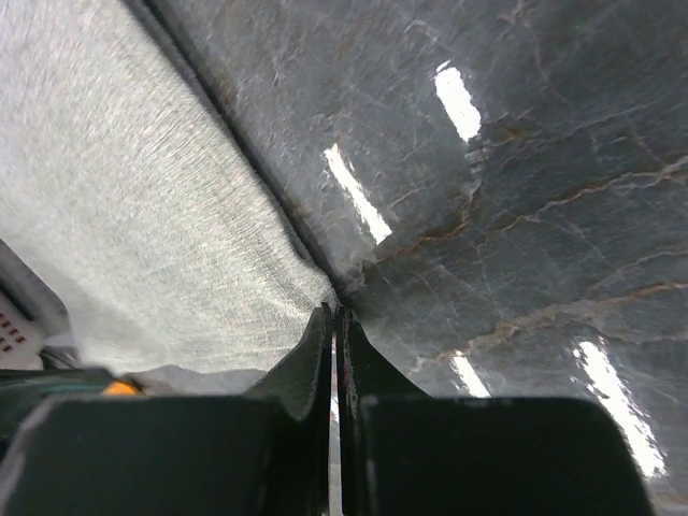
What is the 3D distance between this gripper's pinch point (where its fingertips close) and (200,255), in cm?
6.8

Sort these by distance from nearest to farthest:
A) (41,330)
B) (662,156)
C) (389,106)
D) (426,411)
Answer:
(426,411) < (662,156) < (389,106) < (41,330)

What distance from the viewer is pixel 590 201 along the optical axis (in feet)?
0.290

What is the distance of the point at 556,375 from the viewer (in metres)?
0.119

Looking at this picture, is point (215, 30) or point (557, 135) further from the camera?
point (215, 30)

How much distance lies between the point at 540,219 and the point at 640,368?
0.047 meters

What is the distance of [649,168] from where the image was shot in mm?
79

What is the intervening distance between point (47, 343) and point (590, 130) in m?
0.572

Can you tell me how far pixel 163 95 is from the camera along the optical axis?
135 mm

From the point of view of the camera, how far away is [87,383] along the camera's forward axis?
0.281 meters

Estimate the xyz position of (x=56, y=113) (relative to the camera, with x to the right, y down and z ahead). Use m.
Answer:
(-0.122, -0.062, 0.177)

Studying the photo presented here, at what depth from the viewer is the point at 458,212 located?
0.107 metres

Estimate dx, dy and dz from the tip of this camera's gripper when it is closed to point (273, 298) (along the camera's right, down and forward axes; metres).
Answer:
(-0.025, -0.005, 0.016)

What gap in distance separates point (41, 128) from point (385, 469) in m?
0.227

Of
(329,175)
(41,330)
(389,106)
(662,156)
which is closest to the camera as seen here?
(662,156)

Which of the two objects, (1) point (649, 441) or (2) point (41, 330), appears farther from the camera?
(2) point (41, 330)

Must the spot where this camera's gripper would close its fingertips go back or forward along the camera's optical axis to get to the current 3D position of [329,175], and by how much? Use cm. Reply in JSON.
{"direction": "back", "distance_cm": 2.6}

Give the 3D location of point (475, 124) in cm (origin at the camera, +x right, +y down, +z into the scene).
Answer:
(2.9, -3.0, 9.2)

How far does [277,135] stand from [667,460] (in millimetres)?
142

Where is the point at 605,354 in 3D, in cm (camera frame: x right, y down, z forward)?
(6.7, 2.4, 10.6)

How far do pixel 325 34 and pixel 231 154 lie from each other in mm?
51

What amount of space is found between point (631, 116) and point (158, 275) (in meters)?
0.201

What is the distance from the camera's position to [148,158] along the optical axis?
0.158 m

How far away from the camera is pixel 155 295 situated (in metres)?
0.226

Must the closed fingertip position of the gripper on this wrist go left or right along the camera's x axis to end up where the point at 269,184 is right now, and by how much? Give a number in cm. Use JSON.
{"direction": "left", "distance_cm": 2.2}

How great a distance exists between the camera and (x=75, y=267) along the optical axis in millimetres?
272

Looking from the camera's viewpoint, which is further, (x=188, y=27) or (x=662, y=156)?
(x=188, y=27)
